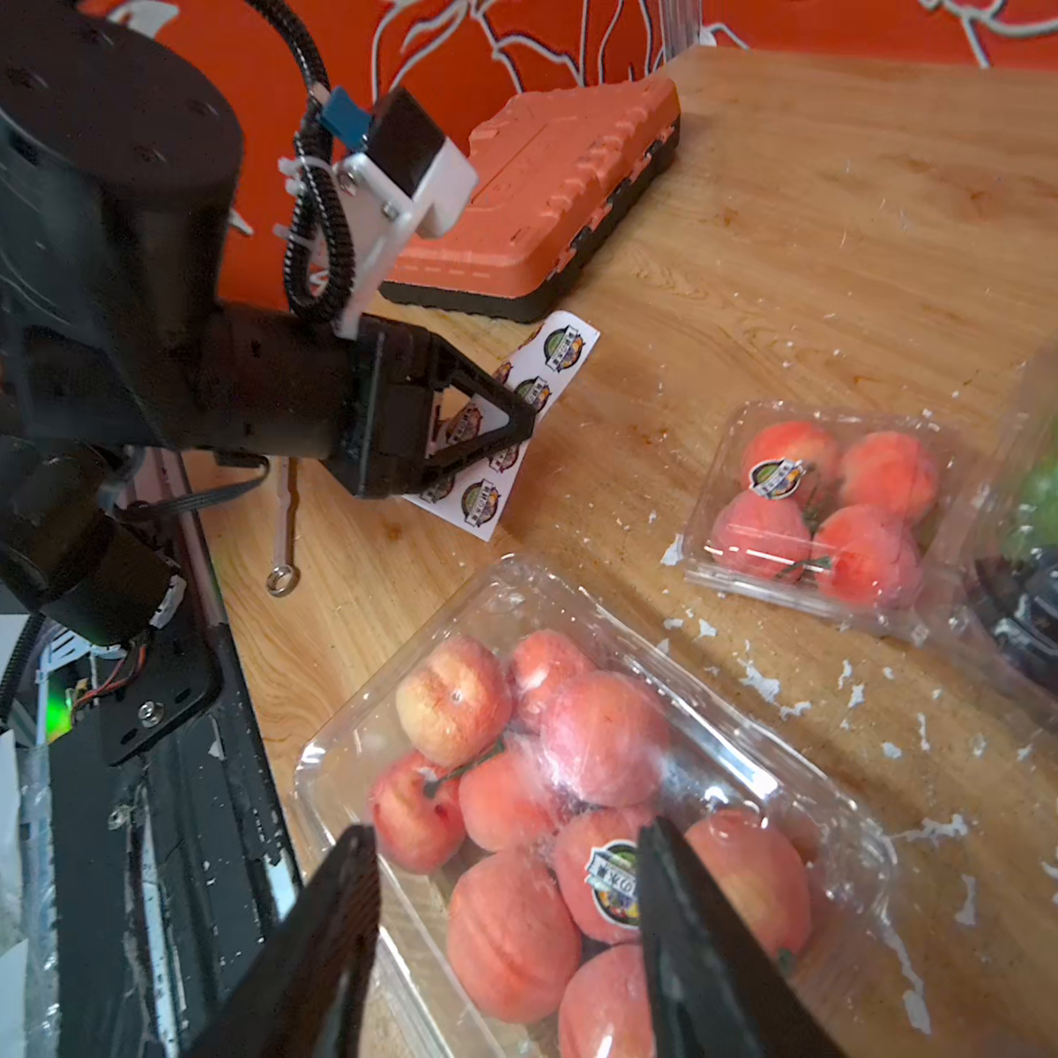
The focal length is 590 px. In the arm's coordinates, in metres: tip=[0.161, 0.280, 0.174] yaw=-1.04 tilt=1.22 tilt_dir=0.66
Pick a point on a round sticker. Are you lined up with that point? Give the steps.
Round sticker: pixel (614, 870)
Spot straight below the gripper: (634, 960)
Gap right in the picture ≈ -0.001 m
Gap up in the picture ≈ 0.019 m
Picture right, in the arm's axes = (cos(yaw), sin(yaw)) = (cos(-1.04), sin(-1.04)) = (0.506, -0.862)
Picture up, in the arm's axes = (-sin(yaw), cos(yaw)) = (0.862, 0.506)
Move = gap right · picture right + gap up · picture up = -0.001 · (0.506, -0.862) + 0.019 · (0.862, 0.506) = (0.016, 0.010) m
Target = tip + move = (0.161, 0.280) + (0.016, 0.010) = (0.177, 0.290) m
Length of the move = √(0.016² + 0.010²) = 0.019 m
Lined up (within 0.02 m)? 0.019 < 0.02, so yes
